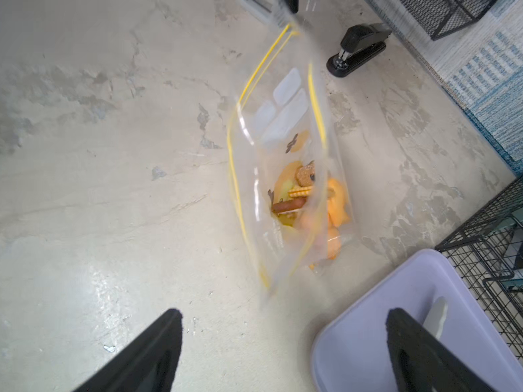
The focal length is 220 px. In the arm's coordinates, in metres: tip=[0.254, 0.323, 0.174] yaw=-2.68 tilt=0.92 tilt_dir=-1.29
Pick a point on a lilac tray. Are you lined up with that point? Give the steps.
Lilac tray: pixel (351, 369)
Going straight down, the gripper lands at: (251, 316)
Error right in the image ≈ 0.110 m
Error up in the image ≈ -0.048 m
Image right, in the arm's axes = (cos(yaw), sin(yaw)) = (cos(-2.68), sin(-2.68)) = (-0.895, -0.445)
Image up, in the arm's axes = (-sin(yaw), cos(yaw)) = (0.445, -0.895)
Move = error right · image right + error up · image up = 0.110 · (-0.895, -0.445) + (-0.048) · (0.445, -0.895) = (-0.120, -0.006) m
Goal = tip + move = (0.254, 0.323) + (-0.120, -0.006) = (0.134, 0.317) m
Distance to move = √((-0.120)² + (-0.006)²) = 0.120 m
Lined up (within 0.02 m)? 0.120 ≥ 0.02, so no
